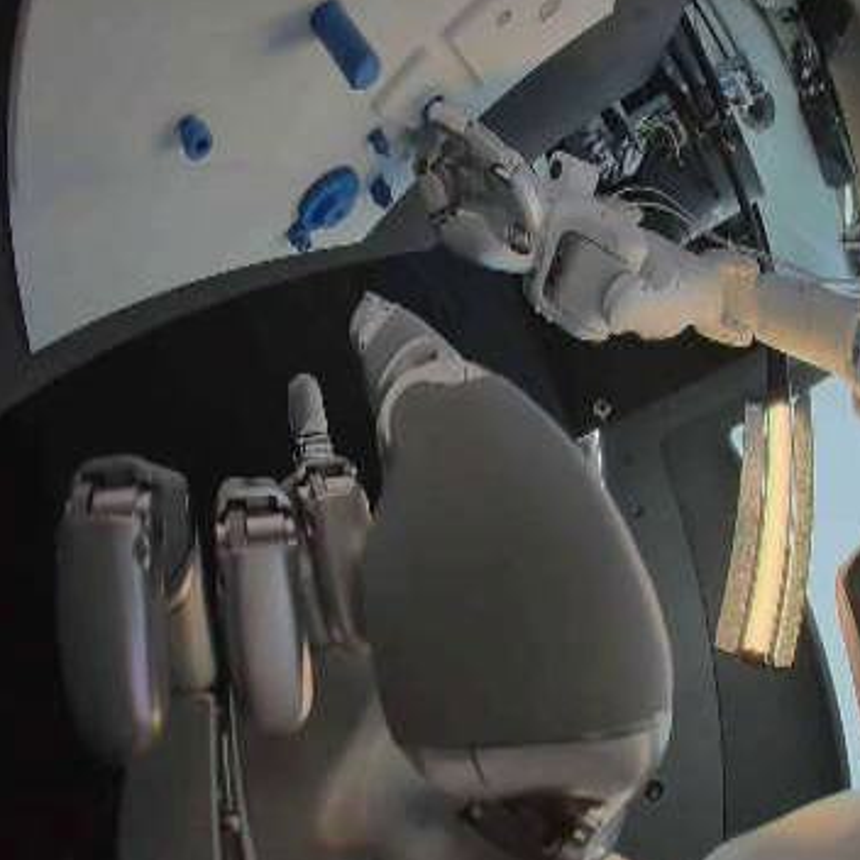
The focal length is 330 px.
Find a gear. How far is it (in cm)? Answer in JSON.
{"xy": [326, 199], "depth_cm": 25.2}
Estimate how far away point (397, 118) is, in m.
0.213
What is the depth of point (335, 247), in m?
0.403
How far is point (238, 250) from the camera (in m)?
0.246
